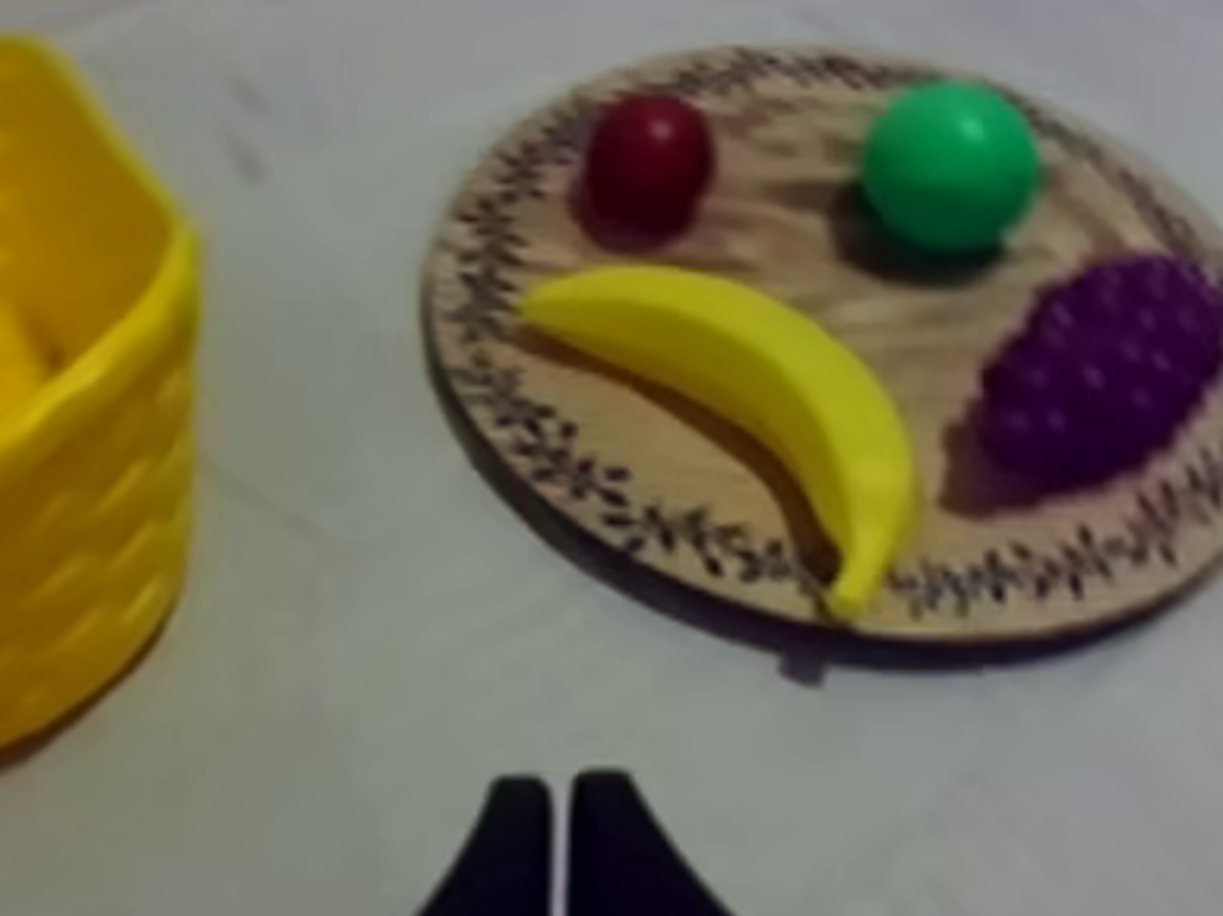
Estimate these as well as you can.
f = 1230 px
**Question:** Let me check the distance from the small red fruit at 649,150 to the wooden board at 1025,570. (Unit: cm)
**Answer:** approximately 20 centimetres

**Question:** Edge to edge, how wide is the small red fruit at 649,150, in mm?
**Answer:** approximately 46 millimetres

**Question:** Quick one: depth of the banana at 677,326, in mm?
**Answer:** approximately 375 millimetres

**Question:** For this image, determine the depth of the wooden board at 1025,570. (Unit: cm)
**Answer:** approximately 34 centimetres

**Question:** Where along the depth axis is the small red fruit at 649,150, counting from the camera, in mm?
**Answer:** approximately 421 millimetres

